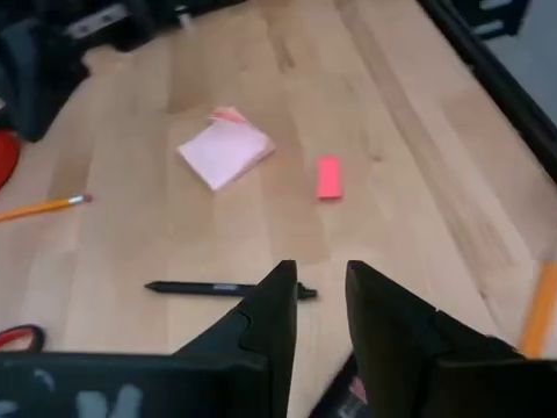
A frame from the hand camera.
Prompt: nearer the camera? point (x=528, y=253) or point (x=241, y=199)
Response: point (x=528, y=253)

Prompt: what is distance of point (x=134, y=171) to the camera
Roughly is fine.
Response: about 406mm

Prompt: dist point (x=179, y=28) to point (x=251, y=128)? Roughly is fine.
Response: about 280mm

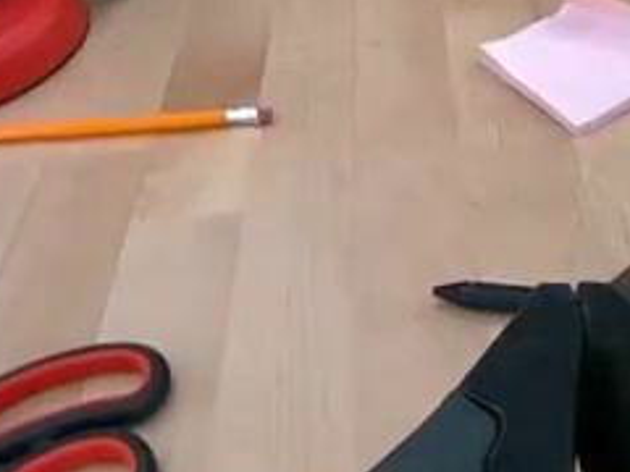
Prompt: nearer the camera? point (x=389, y=174) or point (x=77, y=407)
Response: point (x=77, y=407)

Prompt: what is distance of point (x=395, y=360) to the camera
Roughly is fine.
Response: about 295mm

Prompt: dist point (x=3, y=197) to point (x=623, y=93)? Roughly is fine.
Response: about 277mm

